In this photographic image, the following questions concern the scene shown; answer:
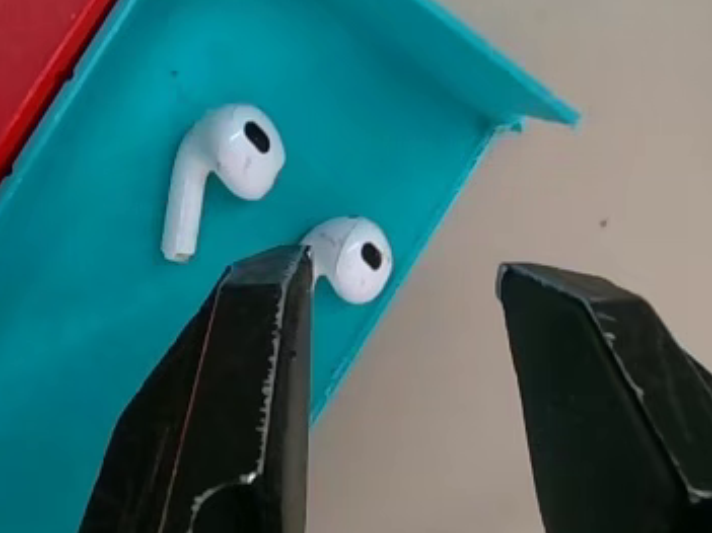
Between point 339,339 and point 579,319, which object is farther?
point 339,339

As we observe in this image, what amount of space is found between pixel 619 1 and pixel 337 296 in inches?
3.30

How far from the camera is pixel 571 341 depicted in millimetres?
80

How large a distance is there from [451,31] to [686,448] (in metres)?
0.088

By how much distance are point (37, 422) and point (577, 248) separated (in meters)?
0.111

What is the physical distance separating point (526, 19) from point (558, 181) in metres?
0.033

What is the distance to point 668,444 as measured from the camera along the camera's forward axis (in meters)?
0.064

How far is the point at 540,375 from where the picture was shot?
3.49 inches

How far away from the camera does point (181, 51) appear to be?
139mm

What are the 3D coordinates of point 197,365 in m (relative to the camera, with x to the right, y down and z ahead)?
(-0.014, 0.009, 0.071)

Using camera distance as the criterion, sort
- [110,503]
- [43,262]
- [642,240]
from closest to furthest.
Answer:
[110,503]
[43,262]
[642,240]

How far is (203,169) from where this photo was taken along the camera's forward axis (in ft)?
0.461

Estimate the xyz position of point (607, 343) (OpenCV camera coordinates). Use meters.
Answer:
(0.023, 0.007, 0.073)

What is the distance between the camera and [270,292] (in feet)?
0.257

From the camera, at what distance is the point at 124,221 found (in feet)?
0.469

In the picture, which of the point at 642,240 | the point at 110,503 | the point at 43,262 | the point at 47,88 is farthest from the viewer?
the point at 642,240

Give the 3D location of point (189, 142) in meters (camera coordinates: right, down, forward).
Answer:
(-0.029, -0.022, 0.140)

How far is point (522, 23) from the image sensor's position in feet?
0.513

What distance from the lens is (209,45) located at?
0.141m

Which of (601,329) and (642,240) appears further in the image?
(642,240)

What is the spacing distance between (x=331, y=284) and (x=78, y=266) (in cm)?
4.5

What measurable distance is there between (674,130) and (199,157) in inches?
4.00
